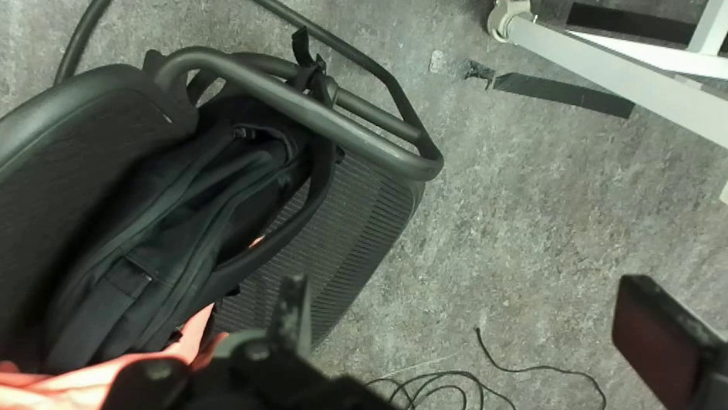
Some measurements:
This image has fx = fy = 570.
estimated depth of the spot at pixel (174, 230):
0.51 m.
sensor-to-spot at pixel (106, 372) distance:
0.48 m.
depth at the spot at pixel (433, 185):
1.45 m.
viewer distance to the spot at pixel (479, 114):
1.39 m.
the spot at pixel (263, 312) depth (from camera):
0.99 m.
